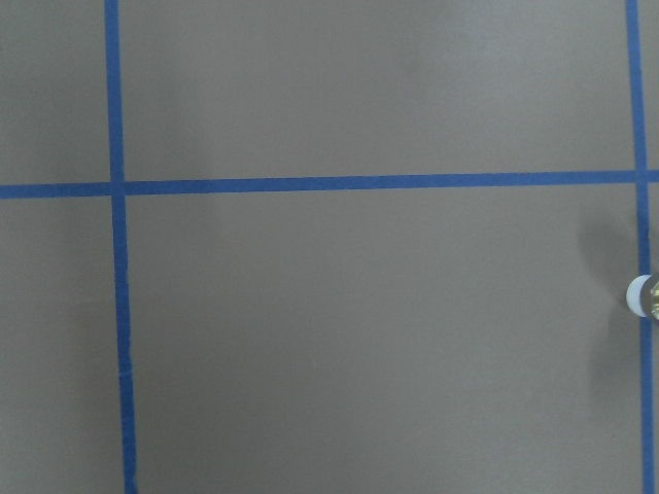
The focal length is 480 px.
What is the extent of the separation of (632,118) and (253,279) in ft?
1.049

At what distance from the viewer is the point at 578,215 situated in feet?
1.219

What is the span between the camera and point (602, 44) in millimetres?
370

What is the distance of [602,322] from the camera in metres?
0.374

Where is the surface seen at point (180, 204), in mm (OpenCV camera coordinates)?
(-111, -33, 356)

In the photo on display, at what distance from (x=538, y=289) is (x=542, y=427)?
108 mm

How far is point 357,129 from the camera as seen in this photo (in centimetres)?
36.2

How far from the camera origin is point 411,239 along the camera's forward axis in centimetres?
36.5

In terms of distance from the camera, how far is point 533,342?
1.219 ft

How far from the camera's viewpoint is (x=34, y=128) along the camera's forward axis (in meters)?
0.349

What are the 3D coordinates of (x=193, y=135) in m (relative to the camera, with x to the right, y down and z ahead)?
(-0.101, -0.085, 0.355)

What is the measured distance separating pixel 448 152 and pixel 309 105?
112mm

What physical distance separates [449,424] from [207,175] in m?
0.265

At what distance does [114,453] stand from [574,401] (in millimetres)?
354

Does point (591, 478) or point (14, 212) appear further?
point (591, 478)

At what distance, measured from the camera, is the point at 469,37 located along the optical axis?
365 mm

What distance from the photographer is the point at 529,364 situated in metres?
0.372

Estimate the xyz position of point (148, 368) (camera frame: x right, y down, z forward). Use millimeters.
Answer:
(-135, 90, 357)

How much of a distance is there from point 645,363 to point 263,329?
30.1 cm
